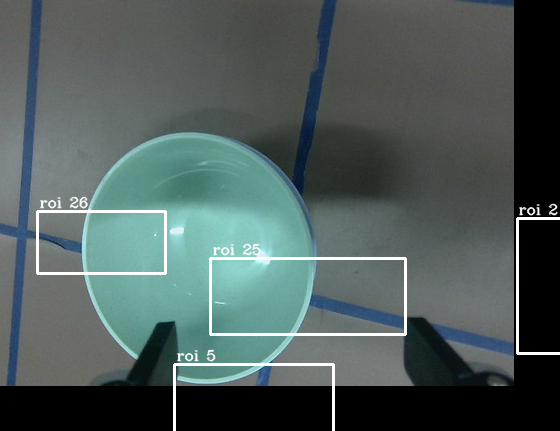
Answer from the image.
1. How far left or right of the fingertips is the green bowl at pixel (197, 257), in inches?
left by 2.4 in
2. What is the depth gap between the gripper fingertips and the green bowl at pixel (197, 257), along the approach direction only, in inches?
5.1 in
